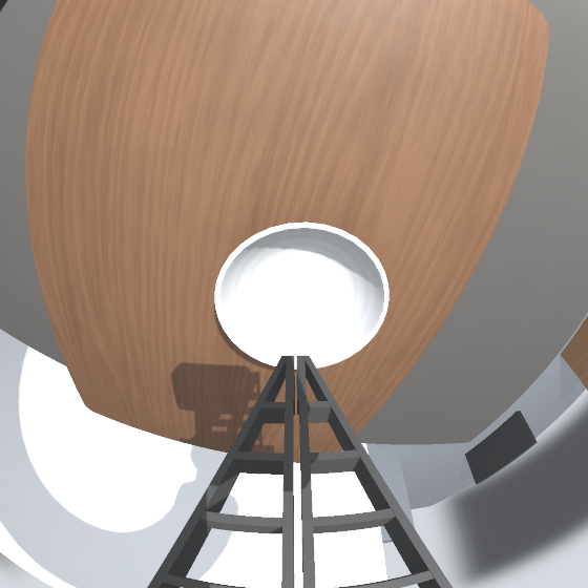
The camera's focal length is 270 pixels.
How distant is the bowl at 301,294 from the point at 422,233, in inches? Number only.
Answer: 3.5
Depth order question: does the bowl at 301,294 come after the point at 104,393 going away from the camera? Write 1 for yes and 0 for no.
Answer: 0
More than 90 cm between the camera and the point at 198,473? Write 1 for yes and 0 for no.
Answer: 0
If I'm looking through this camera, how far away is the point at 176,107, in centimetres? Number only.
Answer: 11.6
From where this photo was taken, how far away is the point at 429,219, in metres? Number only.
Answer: 0.152
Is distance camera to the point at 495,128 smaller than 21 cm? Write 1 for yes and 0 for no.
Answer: 1
